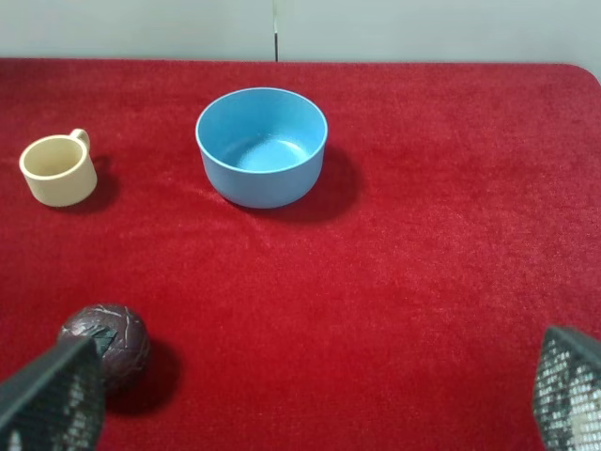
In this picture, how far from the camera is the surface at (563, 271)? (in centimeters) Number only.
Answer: 47.1
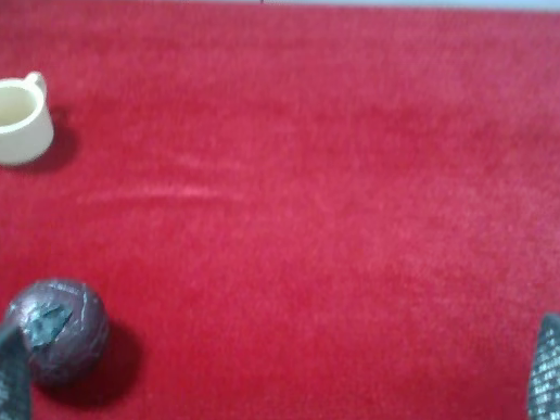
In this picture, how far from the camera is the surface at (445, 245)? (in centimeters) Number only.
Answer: 47.3
